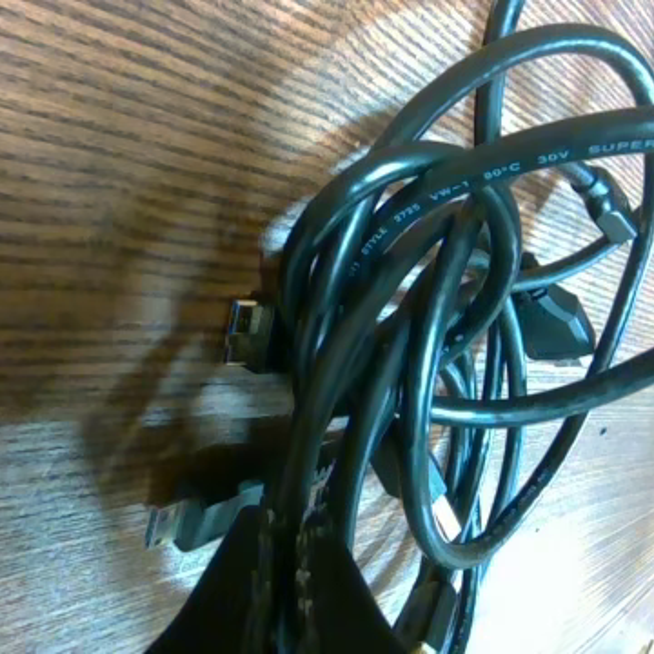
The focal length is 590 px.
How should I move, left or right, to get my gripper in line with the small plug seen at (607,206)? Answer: right
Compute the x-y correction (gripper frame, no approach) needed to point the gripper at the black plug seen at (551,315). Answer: 73 mm to the right, 4 mm up
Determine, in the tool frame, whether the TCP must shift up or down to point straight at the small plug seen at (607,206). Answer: up
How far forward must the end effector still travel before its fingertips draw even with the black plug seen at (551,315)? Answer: 77 mm
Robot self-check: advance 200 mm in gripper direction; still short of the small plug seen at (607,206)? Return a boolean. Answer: false
